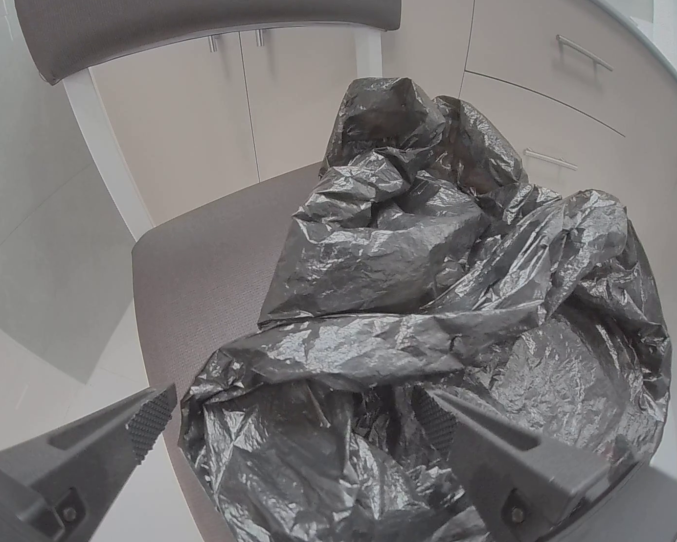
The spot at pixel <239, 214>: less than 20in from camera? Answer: yes
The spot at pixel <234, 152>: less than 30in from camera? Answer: yes
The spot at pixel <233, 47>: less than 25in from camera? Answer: yes
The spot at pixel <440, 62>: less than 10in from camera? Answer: no
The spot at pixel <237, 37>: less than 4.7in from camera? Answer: no
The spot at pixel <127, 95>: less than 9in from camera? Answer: no
